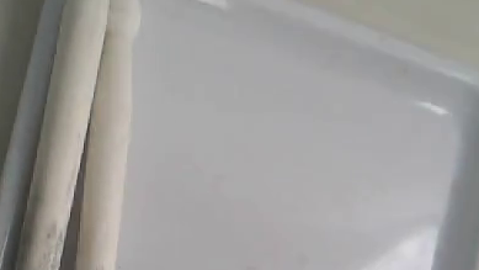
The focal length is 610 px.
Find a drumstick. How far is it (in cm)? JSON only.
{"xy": [111, 111], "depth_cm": 20.4}
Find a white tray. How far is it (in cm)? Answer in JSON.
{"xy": [317, 160], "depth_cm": 22.9}
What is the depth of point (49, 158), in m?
0.197
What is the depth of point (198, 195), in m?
0.216
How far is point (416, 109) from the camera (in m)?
0.238
